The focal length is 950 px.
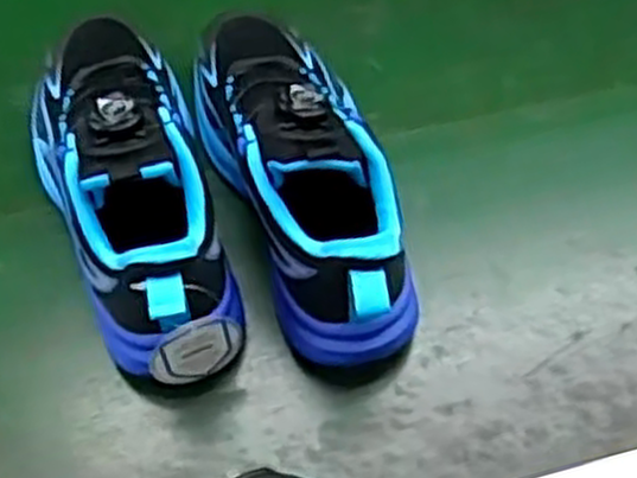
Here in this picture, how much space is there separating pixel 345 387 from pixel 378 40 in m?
0.259

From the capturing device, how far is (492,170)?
593 millimetres

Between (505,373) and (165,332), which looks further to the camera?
(505,373)

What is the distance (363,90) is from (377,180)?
0.159m

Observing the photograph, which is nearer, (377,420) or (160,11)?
(377,420)

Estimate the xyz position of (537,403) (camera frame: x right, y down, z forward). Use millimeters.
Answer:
(121, 91, 517)

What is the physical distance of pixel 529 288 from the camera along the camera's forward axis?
55.4 centimetres

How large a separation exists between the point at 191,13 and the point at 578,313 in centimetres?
33.8

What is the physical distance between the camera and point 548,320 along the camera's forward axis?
54.2 cm

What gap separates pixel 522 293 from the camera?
0.553 meters

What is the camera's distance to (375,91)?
2.065 feet

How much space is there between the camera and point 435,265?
0.561 metres

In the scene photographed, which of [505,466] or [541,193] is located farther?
[541,193]

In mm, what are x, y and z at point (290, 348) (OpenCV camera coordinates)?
(-16, 62, 534)

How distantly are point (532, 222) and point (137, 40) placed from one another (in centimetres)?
26.6

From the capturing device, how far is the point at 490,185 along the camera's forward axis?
1.928 feet

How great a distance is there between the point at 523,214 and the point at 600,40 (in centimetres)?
14.9

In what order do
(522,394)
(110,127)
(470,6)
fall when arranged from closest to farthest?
(110,127) → (522,394) → (470,6)

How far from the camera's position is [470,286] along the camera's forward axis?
1.819ft

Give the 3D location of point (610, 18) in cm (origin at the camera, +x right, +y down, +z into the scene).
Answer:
(20.1, -15.2, 64.9)

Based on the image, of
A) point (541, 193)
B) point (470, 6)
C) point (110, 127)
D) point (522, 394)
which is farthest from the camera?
point (470, 6)

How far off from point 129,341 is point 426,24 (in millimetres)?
321

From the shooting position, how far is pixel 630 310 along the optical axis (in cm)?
54.6
